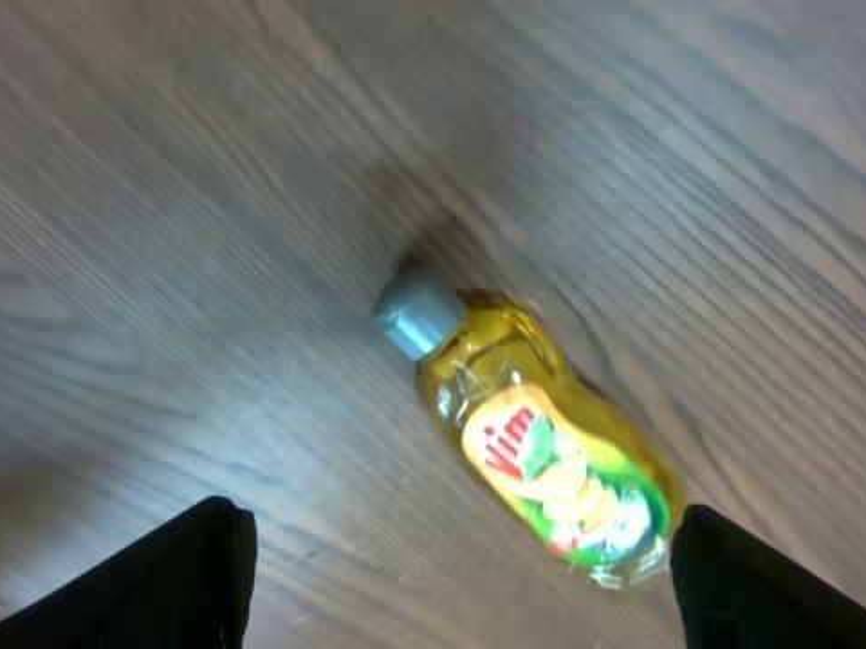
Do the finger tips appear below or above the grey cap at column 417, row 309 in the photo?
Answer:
The finger tips appear below the grey cap at column 417, row 309 in the photo.
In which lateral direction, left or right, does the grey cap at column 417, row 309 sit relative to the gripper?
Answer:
Left!
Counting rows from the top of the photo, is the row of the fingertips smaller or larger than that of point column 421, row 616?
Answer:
The row number is smaller for the fingertips.
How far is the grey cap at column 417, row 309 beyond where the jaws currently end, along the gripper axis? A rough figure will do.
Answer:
Around 13cm to go.
